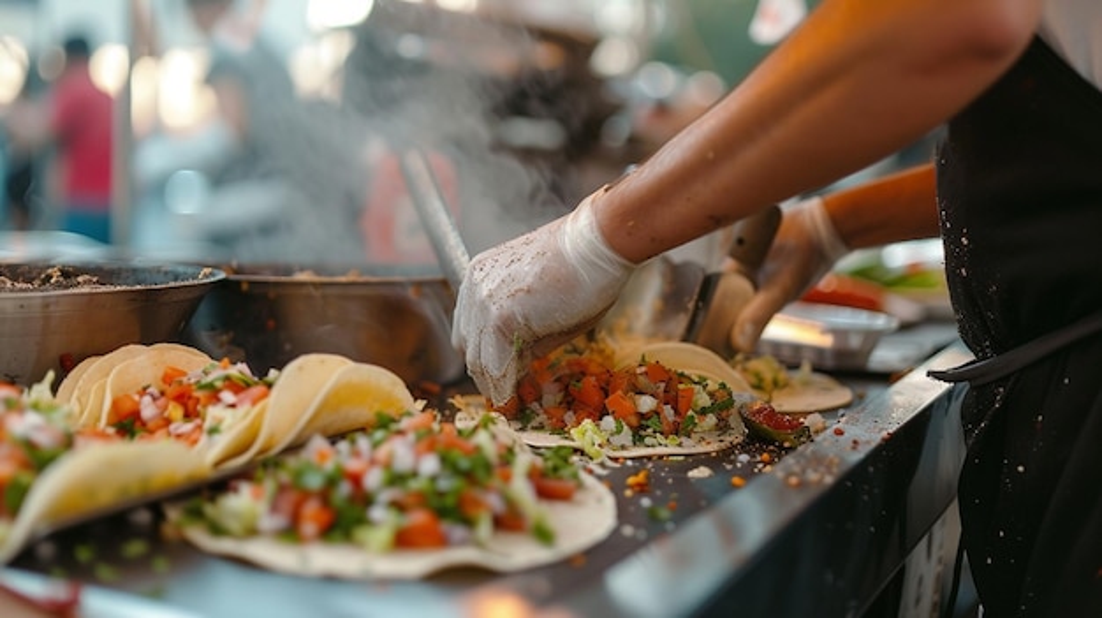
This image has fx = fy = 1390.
quick q: the white latex glove at pixel x=534, y=298 farther from cam than the metal tray at pixel x=824, y=335? (Y/N) N.
quick q: point x=166, y=363 farther from cam than point x=423, y=354? (Y/N) N.
Tell me the distance from the viewpoint to point x=2, y=342. 31.1 inches.
What's the range from the camera to point x=1097, y=127? 29.5 inches.
Can you measure the white latex glove at pixel x=534, y=298 to the metal tray at pixel x=824, y=335? 18.6 inches.
What's the 3D distance point x=423, y=354 to point x=1097, y=127? 19.1 inches.
Quick check: how far is point x=166, y=363 from point x=2, y=342? 3.6 inches.
